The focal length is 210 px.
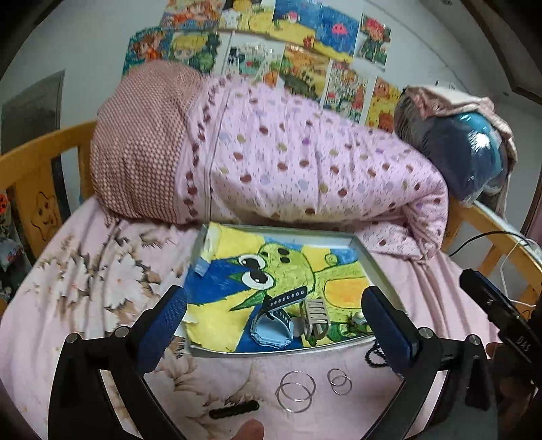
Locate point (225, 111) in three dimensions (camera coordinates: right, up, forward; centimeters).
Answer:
(-9.4, 23.4, 36.3)

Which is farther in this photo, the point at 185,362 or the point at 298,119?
the point at 298,119

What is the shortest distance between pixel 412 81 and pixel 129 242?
175.9 cm

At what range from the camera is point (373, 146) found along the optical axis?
0.425 meters

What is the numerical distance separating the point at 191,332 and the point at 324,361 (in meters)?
0.181

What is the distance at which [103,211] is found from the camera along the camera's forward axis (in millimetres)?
351

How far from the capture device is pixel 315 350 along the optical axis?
250 millimetres

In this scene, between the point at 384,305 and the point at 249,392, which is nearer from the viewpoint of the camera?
the point at 384,305

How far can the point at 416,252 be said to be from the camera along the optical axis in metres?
0.452

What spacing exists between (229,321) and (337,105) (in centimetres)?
117.8

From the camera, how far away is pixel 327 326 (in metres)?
0.241

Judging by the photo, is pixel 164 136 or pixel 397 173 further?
pixel 397 173

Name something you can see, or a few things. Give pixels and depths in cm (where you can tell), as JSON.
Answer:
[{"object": "grey hair clip", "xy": [317, 316], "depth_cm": 24.6}, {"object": "tray", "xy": [376, 271], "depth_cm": 39.0}, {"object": "rolled pink dotted quilt", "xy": [305, 162], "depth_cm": 38.4}, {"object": "short black bar", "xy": [234, 408]}, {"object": "blue watch", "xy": [273, 328], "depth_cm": 25.4}]

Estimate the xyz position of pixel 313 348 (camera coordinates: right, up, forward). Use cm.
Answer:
(5.3, -15.3, 23.1)

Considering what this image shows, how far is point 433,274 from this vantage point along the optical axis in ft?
1.293

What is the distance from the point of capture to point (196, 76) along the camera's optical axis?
0.388m

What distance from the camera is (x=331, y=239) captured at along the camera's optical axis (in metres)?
0.465

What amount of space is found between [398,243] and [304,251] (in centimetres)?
26.8
